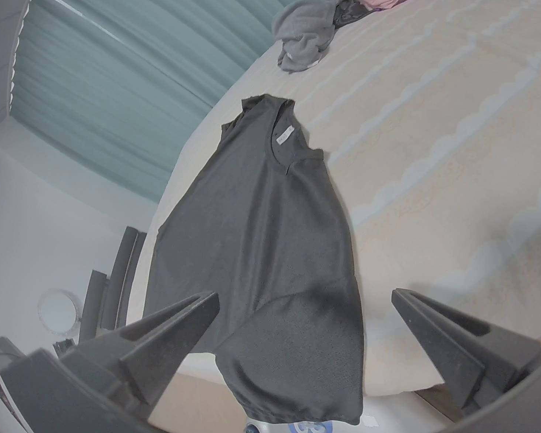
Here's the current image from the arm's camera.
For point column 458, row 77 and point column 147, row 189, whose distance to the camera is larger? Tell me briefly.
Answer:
point column 147, row 189
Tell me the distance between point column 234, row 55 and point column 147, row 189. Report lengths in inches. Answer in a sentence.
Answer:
I get 77.6 inches.
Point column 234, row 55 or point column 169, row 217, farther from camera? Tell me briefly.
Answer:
Probably point column 234, row 55.
